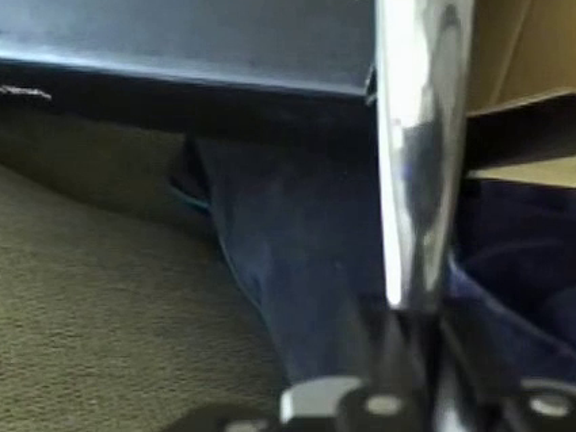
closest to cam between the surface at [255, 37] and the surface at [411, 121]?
The closer one is the surface at [411, 121].
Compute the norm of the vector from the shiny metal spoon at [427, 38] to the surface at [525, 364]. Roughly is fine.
Roughly 0.12 m.
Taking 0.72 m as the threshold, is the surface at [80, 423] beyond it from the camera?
No.
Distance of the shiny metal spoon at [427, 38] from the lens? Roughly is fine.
I'd estimate 0.15 m.
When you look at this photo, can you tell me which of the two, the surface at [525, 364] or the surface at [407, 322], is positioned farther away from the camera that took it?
That's the surface at [525, 364].
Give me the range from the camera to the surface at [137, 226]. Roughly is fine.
I'd estimate 0.47 m.
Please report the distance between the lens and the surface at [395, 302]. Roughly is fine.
Looks like 0.17 m.
